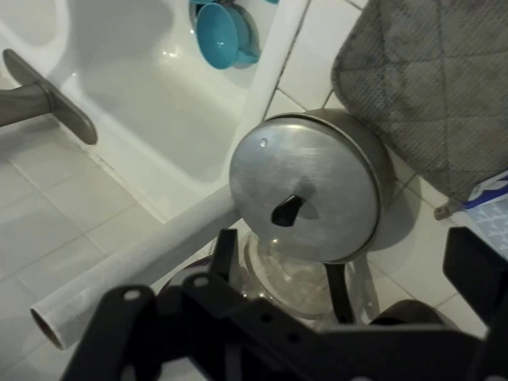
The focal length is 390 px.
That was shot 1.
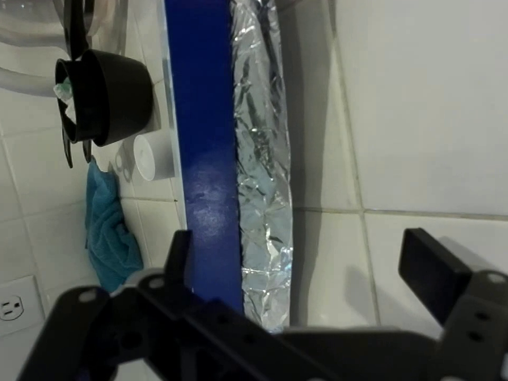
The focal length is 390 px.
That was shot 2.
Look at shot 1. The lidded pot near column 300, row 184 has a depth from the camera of thirty-seven centimetres.
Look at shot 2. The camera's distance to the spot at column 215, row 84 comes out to twenty centimetres.
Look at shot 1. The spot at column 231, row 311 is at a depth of ten centimetres.
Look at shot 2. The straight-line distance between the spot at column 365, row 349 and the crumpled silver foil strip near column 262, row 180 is fourteen centimetres.
